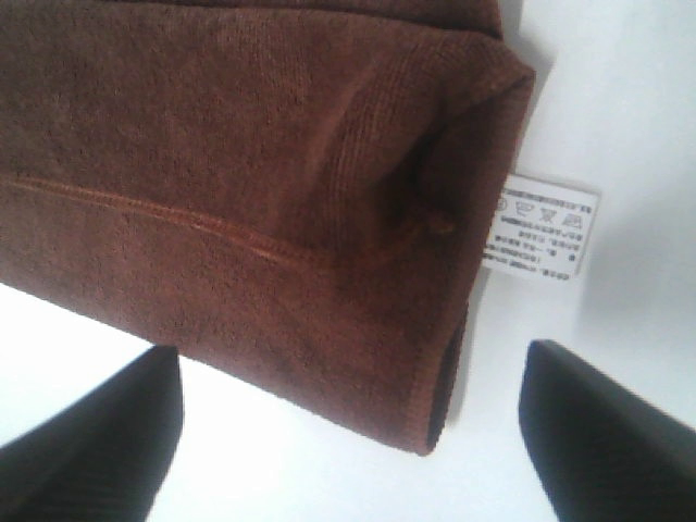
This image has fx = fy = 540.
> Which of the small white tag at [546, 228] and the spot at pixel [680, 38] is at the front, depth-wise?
The spot at pixel [680, 38]
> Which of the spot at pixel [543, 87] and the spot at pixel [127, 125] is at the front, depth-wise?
The spot at pixel [543, 87]
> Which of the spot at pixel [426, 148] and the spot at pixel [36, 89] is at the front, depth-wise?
The spot at pixel [426, 148]
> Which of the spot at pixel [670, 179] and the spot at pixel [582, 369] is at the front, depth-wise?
The spot at pixel [582, 369]
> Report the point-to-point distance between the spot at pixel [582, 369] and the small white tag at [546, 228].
4.9 cm
